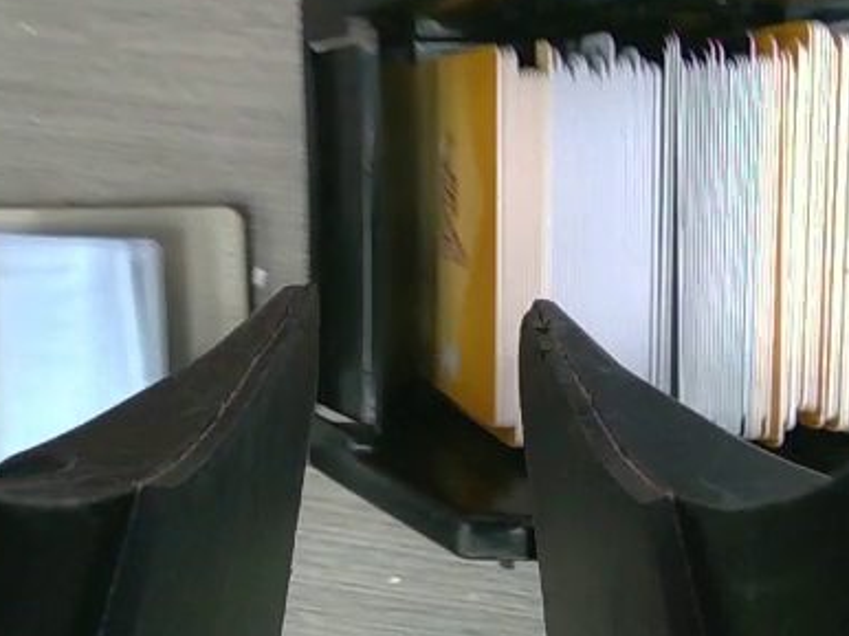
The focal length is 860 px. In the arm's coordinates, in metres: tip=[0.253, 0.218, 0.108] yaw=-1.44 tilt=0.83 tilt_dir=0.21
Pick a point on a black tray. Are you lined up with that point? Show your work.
Black tray: pixel (390, 439)
Where the gripper would land if lowered straight down: (440, 272)
Offset right in the image ≈ -0.011 m
Offset up in the image ≈ -0.038 m
Image right, in the arm's axes = (cos(yaw), sin(yaw)) = (cos(-1.44), sin(-1.44)) = (0.130, -0.991)
Image up, in the arm's axes = (-sin(yaw), cos(yaw)) = (0.991, 0.130)
Move = offset right × image right + offset up × image up = -0.011 × (0.130, -0.991) + (-0.038) × (0.991, 0.130) = (-0.039, 0.006) m
Goal = tip + move = (0.253, 0.218) + (-0.039, 0.006) = (0.214, 0.224) m
Distance to move = √((-0.039)² + 0.006²) = 0.039 m
Lined up (within 0.02 m)? 0.039 ≥ 0.02, so no
